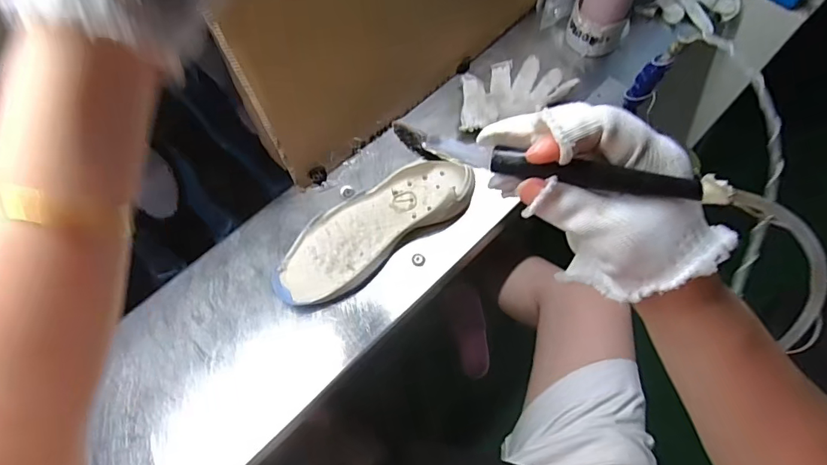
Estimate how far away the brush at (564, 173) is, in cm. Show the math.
Edge pixels: (397, 137), (733, 195)
Actual size across the line of sight ≈ 17.4 cm
Size in pixels = √((733 − 397)² + (195 − 137)²) = 341 px
Focal length ≈ 480 px
Distance from the camera = focal length × actual size ÷ size in pixels = 480 × 17.4 ÷ 341 = 24.5 cm
